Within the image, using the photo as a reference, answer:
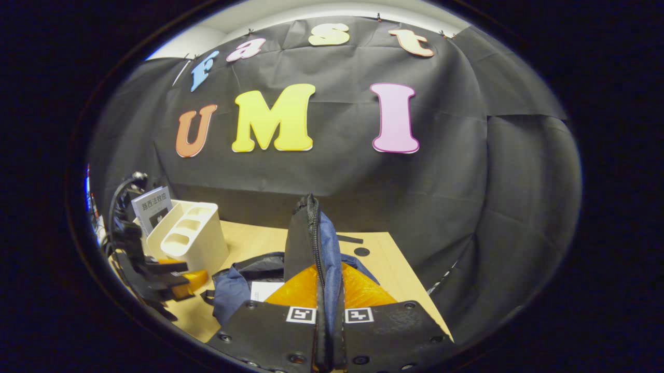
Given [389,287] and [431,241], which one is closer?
[389,287]

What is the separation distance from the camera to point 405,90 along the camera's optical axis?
446mm

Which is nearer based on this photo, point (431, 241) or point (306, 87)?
point (306, 87)

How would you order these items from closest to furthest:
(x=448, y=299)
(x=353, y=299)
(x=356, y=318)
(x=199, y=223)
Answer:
(x=356, y=318), (x=353, y=299), (x=199, y=223), (x=448, y=299)

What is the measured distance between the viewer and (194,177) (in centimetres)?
63.3

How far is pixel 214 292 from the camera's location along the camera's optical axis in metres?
0.28

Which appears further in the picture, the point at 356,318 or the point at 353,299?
the point at 353,299

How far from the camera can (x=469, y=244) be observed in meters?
0.55

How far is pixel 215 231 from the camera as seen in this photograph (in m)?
0.40

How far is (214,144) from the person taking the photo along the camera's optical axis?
60.2 centimetres

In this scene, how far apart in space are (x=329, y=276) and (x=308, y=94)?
669 millimetres

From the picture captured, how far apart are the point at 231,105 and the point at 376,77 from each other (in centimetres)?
63.2

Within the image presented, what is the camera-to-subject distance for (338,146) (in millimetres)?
561

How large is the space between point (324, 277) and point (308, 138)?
22.32 inches

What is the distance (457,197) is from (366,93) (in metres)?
0.57

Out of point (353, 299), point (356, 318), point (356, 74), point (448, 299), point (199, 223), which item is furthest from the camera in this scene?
point (448, 299)

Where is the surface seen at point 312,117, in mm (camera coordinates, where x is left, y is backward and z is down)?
(61, -548, -349)

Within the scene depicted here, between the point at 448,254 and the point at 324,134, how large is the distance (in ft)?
2.61

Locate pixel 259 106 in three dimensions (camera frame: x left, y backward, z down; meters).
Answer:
(0.286, -0.553, -0.442)

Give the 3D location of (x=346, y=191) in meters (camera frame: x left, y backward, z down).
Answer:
(-0.062, -0.612, -0.044)

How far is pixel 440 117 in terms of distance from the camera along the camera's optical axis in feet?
1.52

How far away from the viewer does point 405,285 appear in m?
0.38

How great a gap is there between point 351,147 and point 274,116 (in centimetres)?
33.2
